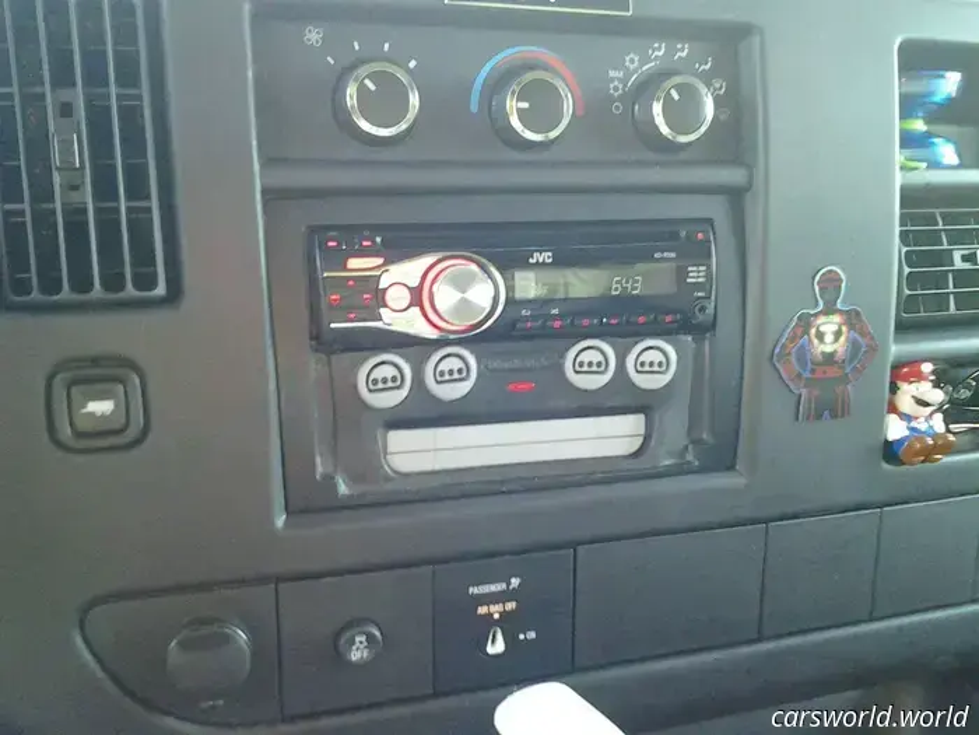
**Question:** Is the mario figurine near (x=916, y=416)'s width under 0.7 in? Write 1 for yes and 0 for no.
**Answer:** 0

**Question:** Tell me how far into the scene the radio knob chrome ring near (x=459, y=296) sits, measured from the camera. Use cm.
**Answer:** ~65.2 cm

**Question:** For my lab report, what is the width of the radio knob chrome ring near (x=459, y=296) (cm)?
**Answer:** ~3.6 cm

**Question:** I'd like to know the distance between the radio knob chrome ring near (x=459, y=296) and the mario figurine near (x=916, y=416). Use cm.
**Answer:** ~25.7 cm

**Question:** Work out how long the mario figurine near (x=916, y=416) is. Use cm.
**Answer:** ~5.2 cm

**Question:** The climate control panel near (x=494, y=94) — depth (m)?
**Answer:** ~0.650 m

